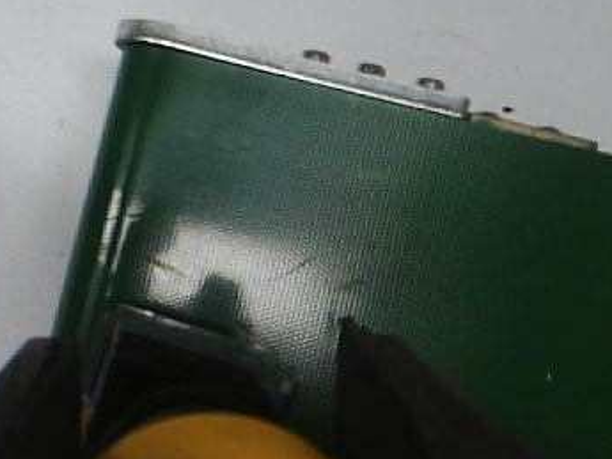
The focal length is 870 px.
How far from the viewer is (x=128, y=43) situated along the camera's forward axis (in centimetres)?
19.4

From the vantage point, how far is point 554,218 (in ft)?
0.686

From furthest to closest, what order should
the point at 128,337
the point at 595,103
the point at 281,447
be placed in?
the point at 595,103
the point at 128,337
the point at 281,447

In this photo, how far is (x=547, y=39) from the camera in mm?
286

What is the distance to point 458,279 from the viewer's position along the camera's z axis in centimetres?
20.4

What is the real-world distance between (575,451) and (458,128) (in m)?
0.078

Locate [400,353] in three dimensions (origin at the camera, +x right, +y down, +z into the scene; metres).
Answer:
(0.013, 0.017, 0.123)

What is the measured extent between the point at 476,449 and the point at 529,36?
215 millimetres

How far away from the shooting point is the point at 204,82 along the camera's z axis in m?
0.192

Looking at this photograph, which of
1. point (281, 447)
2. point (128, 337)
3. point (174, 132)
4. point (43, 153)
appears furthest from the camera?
point (43, 153)

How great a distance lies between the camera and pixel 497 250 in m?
0.206

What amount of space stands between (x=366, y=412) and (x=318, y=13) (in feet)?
0.574

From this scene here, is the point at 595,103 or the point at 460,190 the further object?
the point at 595,103

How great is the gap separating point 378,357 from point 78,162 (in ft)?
0.518

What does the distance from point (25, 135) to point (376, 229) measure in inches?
4.49

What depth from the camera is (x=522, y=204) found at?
20.8 centimetres

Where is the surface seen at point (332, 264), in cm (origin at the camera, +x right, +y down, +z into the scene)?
(0.6, 0.8, 19.8)

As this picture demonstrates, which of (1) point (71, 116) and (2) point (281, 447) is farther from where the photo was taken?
(1) point (71, 116)

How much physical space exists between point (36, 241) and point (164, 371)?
4.58 inches

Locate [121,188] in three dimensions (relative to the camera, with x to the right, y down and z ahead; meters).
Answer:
(-0.041, -0.009, 0.189)

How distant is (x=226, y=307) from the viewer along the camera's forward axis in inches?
7.59

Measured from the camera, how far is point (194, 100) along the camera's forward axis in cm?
19.2
